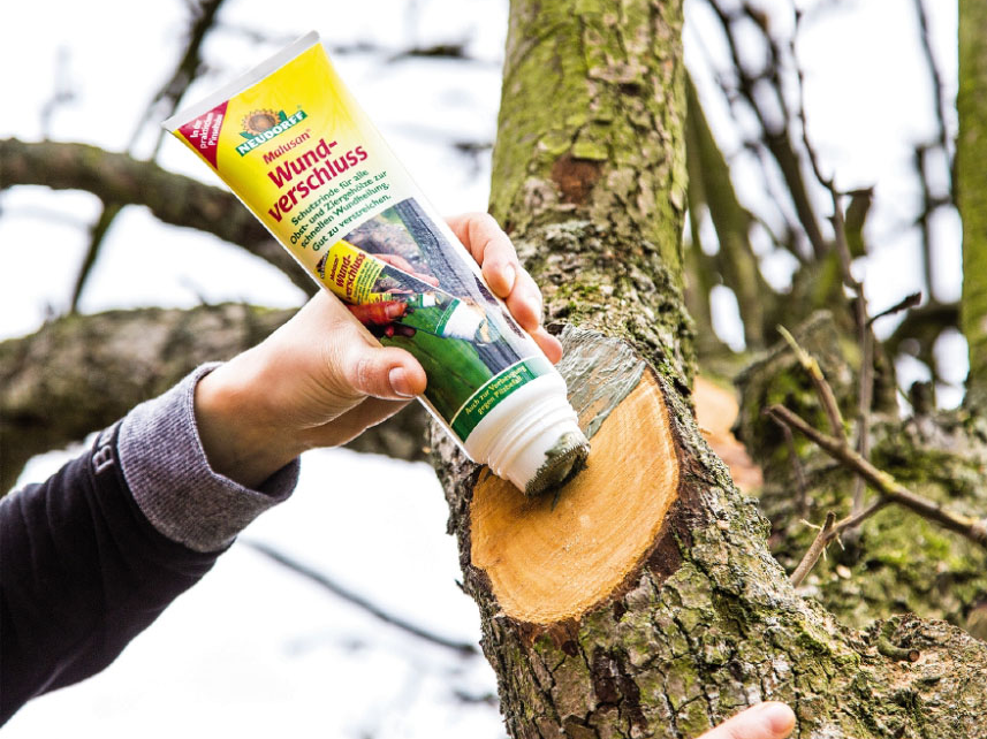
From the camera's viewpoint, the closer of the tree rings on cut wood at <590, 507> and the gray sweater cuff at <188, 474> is the tree rings on cut wood.
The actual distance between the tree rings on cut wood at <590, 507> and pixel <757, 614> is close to 69mm.
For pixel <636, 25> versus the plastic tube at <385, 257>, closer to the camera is the plastic tube at <385, 257>.
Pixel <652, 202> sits 569mm from the camera.
